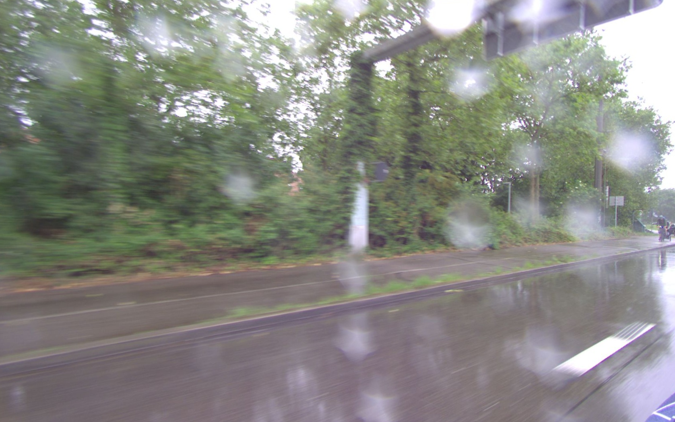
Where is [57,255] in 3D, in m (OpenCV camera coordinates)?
(-5.18, 0.79, 7.50)

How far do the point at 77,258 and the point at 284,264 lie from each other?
4511 mm

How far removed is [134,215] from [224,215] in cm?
197

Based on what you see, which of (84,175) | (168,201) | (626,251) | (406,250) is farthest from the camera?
(626,251)

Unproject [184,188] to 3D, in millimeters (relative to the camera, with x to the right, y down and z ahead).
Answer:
(-3677, -524, 9666)

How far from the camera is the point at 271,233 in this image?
10125 mm

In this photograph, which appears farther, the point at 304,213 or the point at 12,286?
the point at 304,213

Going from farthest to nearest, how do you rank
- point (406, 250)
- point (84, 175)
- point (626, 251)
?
1. point (626, 251)
2. point (406, 250)
3. point (84, 175)

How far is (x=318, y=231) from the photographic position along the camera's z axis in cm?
1156

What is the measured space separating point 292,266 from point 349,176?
367 cm

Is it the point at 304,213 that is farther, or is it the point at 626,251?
the point at 626,251

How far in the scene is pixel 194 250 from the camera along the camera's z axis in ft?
30.2

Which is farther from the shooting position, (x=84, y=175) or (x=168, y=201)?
(x=168, y=201)

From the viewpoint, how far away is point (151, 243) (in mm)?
8521

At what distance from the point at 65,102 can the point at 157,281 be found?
5.35m

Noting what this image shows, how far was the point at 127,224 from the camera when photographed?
8.72 m

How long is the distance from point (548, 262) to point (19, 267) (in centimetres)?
1321

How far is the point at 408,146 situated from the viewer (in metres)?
14.7

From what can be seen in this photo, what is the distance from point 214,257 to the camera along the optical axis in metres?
9.54

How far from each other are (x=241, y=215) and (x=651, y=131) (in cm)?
4333

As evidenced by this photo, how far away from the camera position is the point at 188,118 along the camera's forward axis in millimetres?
11276

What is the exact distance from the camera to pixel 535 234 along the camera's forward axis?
66.2ft

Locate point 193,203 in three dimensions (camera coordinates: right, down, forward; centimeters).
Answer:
(-362, -17, 1009)
